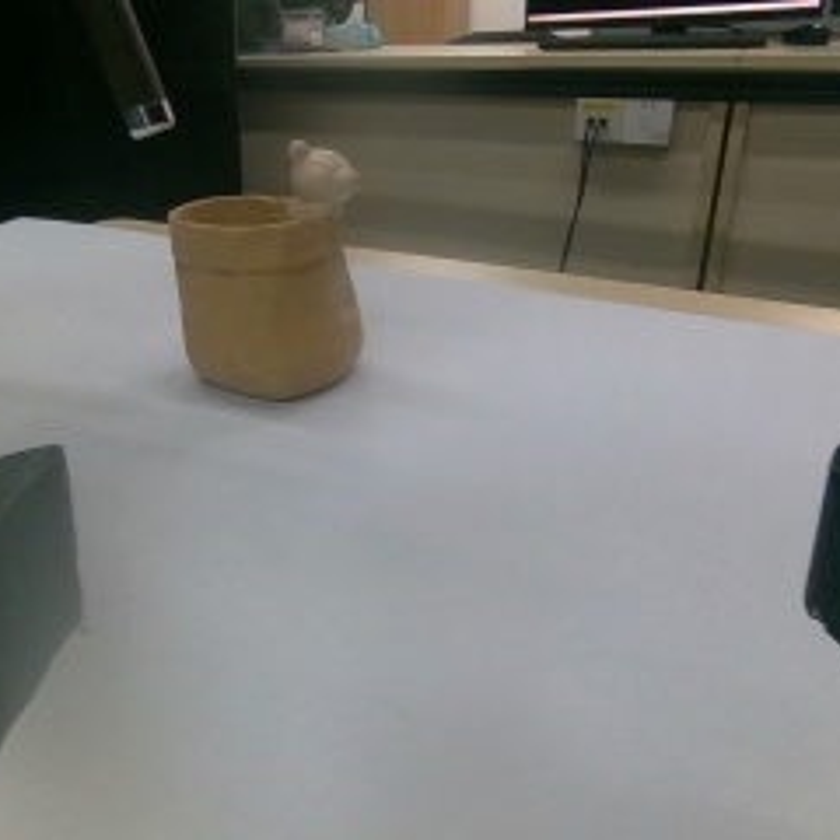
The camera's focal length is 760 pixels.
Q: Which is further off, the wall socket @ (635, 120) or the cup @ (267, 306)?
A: The wall socket sits farther back.
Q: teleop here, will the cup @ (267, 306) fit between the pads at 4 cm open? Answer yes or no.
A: no
